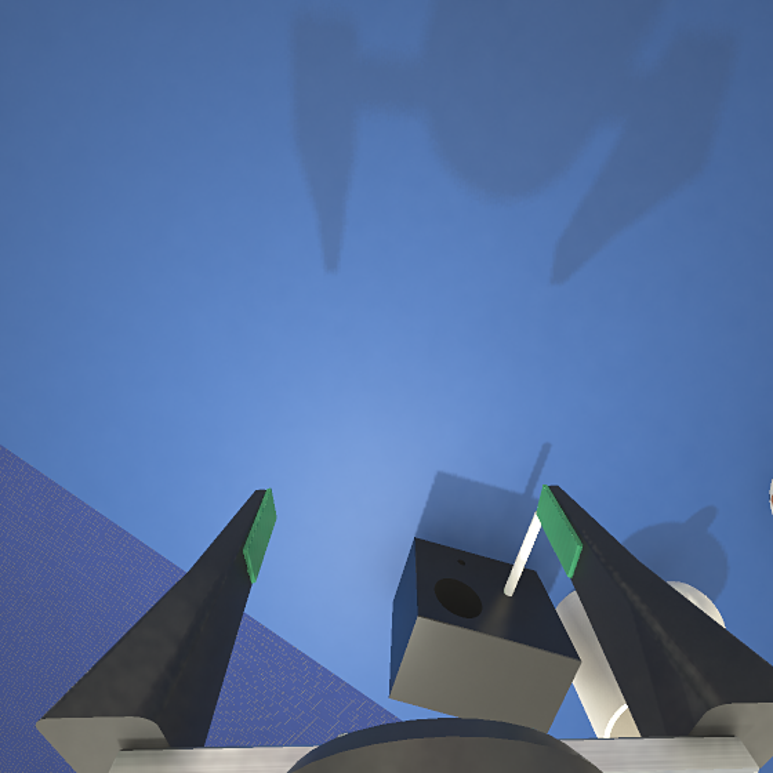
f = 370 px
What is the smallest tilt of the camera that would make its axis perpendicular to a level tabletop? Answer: 12 deg.
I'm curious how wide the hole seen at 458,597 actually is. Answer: 3.0 cm.
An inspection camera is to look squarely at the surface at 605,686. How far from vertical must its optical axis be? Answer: 90 deg.
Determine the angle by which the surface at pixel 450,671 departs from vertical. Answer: 90 deg.
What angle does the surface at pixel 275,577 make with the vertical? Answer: 90 deg.
